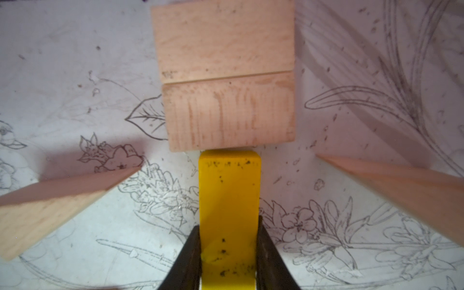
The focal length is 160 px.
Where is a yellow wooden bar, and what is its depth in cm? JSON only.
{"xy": [229, 170], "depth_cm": 7.7}
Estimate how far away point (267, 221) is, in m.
0.098
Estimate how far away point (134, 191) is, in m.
0.097
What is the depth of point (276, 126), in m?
0.074
